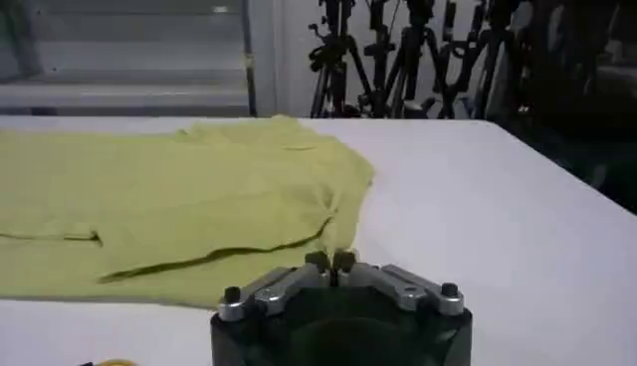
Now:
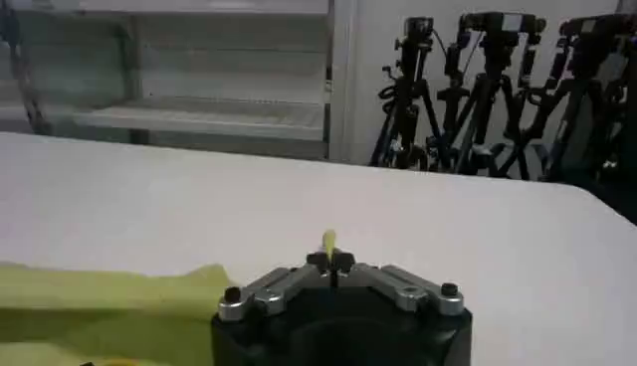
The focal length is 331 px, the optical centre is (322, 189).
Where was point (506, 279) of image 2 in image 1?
[409, 207]
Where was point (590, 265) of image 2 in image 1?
[490, 186]
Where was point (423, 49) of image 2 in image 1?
[346, 2]
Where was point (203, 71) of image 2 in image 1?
[113, 39]
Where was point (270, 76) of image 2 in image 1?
[190, 41]
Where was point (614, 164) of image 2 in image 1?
[527, 108]
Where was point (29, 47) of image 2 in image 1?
out of view
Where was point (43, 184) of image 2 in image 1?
out of view
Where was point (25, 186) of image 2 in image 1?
out of view
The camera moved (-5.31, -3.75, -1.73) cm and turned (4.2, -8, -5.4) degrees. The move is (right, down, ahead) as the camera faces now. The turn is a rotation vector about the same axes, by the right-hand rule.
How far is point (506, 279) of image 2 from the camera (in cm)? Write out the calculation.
Match in image 1: (409, 207)
Lens distortion: small
With the camera's turn undone = (409, 207) rotated by (-4.2, 8, 5.4) degrees = (458, 244)
Shift in x = 458 - 506 = -48 px
Pixels from centre = 458 - 322 = 136 px
Depth = (focal length * move right - pixels from centre * move ahead) / shift = (331 * (-5.31) - 136 * (-1.73)) / (-48) = (-1757.61 - (-235.28)) / (-48) = -1522.33 / (-48) = 31.7 cm
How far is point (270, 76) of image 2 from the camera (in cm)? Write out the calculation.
Match in image 1: (190, 41)
Lens distortion: small
With the camera's turn undone = (190, 41) rotated by (-4.2, 8, 5.4) degrees = (256, 66)
Shift in x = 256 - 270 = -14 px
Pixels from centre = 256 - 322 = -66 px
Depth = (focal length * move right - pixels from centre * move ahead) / shift = (331 * (-5.31) - (-66) * (-1.73)) / (-14) = (-1757.61 - 114.18) / (-14) = -1871.79 / (-14) = 133.7 cm
